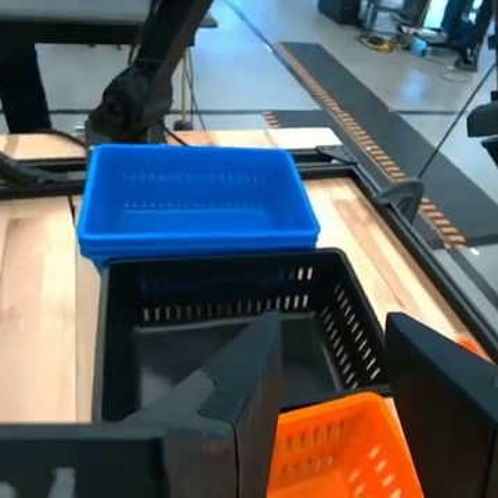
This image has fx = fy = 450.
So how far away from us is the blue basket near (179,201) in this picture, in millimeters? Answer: Around 389 millimeters
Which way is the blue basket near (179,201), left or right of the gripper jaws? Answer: Left
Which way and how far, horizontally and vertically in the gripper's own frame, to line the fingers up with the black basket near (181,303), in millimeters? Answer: Left 89 millimeters, then down 85 millimeters
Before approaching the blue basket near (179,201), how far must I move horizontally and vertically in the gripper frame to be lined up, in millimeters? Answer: Left 113 millimeters, then down 40 millimeters
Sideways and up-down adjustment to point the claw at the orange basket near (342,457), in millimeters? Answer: Right 14 millimeters, then down 132 millimeters
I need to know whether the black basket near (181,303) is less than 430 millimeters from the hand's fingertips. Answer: Yes
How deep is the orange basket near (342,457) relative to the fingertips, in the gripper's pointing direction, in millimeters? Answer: Around 90 millimeters
